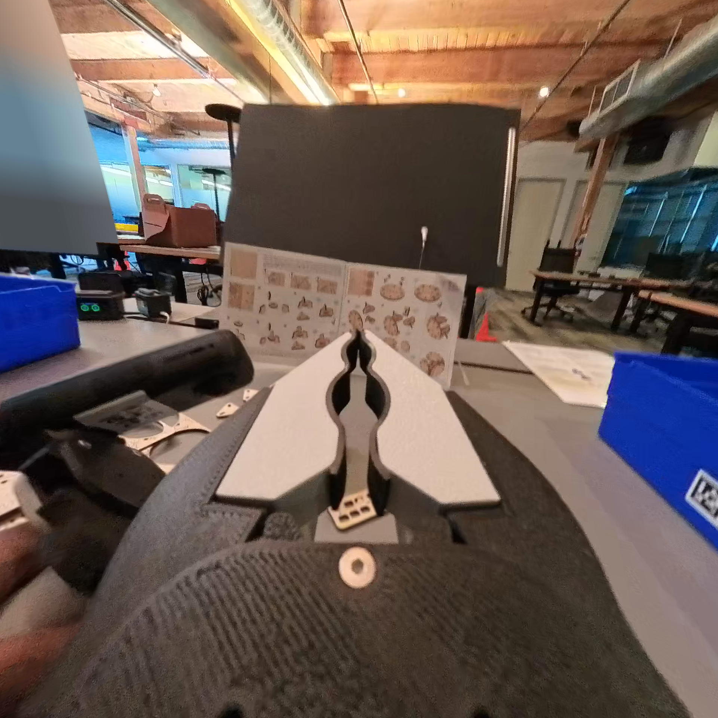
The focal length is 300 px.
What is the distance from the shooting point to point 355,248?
484 mm

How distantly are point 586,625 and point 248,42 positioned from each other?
511.5 cm

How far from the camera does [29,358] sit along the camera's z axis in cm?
42.1

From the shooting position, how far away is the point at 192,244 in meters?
2.212

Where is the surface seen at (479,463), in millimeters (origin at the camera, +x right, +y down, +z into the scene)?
(29, 25, 72)

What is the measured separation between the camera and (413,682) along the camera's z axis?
0.039 metres

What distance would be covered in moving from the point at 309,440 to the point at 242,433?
1.8cm

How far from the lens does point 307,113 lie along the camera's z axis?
50.2 cm

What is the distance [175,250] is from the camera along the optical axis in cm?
190.7

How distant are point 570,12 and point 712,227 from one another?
435.1cm

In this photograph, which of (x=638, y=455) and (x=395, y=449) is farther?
(x=638, y=455)

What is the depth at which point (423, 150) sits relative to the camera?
478 mm

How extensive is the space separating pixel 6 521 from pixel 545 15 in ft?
16.534

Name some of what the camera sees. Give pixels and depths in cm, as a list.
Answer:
- black board (369, 186): 48.6 cm
- open instruction sheet (342, 307): 46.4 cm

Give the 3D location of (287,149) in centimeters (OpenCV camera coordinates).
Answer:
(-11.8, -34.8, 50.3)

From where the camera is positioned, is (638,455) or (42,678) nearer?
(42,678)

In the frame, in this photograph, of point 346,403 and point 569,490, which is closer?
point 346,403

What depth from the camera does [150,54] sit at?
14.916ft
